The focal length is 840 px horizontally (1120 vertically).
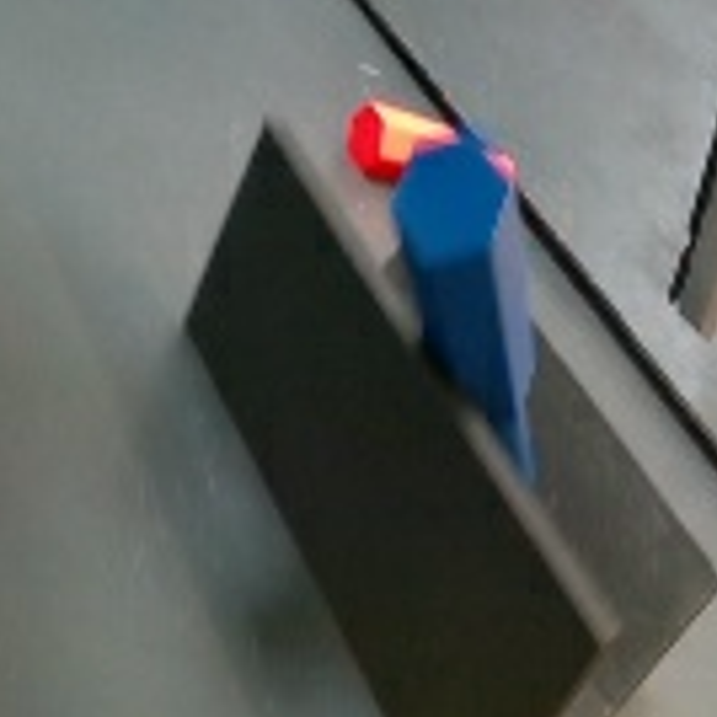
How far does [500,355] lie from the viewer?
0.17 m

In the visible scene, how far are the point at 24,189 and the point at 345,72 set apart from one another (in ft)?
0.73

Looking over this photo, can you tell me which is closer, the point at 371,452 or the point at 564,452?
the point at 371,452

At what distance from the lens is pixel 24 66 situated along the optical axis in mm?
264

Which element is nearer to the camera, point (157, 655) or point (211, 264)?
point (157, 655)

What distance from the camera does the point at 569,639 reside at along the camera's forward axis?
149mm

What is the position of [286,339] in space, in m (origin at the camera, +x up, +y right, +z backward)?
(0.004, -0.016, -0.200)

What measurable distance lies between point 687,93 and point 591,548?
0.28 meters

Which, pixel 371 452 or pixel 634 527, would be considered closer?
pixel 371 452

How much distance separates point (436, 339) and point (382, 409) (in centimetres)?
1.9

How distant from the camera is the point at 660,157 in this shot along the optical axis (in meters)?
0.42

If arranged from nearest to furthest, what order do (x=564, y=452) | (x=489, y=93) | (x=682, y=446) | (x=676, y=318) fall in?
(x=564, y=452)
(x=682, y=446)
(x=676, y=318)
(x=489, y=93)

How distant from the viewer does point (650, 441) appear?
341 mm

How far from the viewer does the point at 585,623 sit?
14.7cm

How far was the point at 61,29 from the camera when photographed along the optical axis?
0.952ft

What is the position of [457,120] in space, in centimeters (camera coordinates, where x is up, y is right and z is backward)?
(9.9, 5.5, -45.7)

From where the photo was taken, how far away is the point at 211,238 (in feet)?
0.85

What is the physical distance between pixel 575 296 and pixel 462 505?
0.25 metres

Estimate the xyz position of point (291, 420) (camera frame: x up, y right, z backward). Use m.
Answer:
(-0.010, -0.015, -0.199)

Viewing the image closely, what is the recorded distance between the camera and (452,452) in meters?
0.17

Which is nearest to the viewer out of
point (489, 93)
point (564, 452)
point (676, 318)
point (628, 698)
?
point (628, 698)

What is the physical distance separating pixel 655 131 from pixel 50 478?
0.35 meters

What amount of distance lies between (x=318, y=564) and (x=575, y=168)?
0.933 ft
